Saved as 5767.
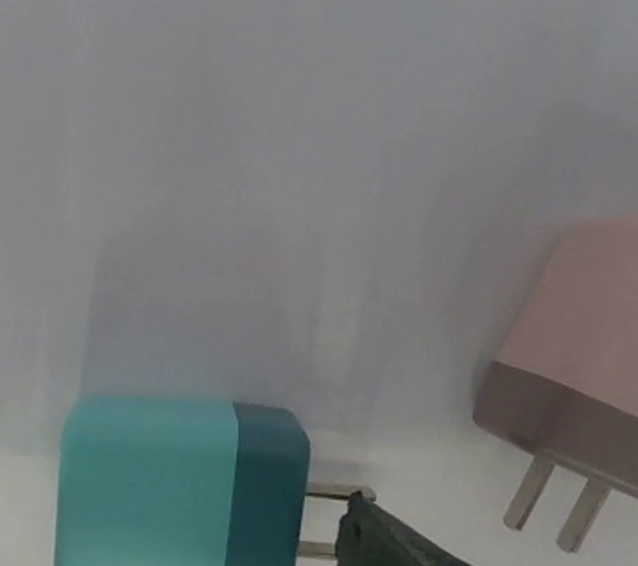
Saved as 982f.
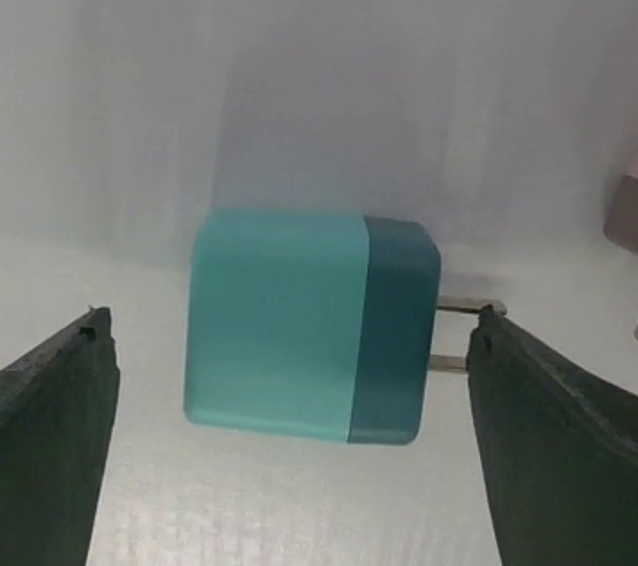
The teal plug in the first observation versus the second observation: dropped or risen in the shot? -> dropped
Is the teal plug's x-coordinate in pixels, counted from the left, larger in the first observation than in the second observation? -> no
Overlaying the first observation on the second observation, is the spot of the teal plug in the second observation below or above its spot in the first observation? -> above
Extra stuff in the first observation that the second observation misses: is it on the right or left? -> right
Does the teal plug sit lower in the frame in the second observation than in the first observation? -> no
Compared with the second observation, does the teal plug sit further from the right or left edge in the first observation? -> right
